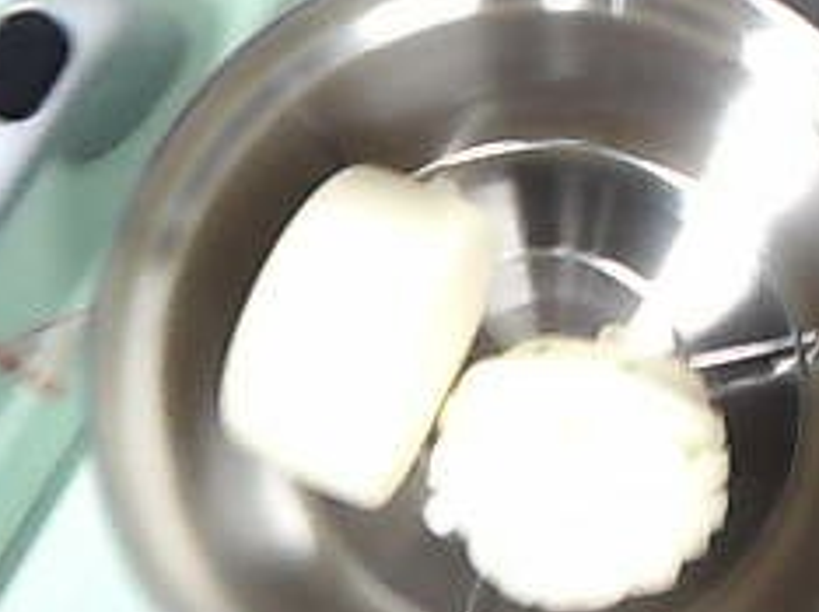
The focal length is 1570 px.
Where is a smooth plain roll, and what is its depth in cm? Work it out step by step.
Pixel: (369, 295)
Endpoints: (285, 470), (429, 182)
Size in the image = √((429 - 285)² + (470 - 182)²) = 322 px
Actual size ≈ 6.0 cm
Depth = focal length × actual size / size in the image = 1570 × 6.0 / 322 = 29.3 cm
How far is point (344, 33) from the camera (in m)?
0.276
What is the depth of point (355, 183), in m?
0.292
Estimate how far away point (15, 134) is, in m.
0.291
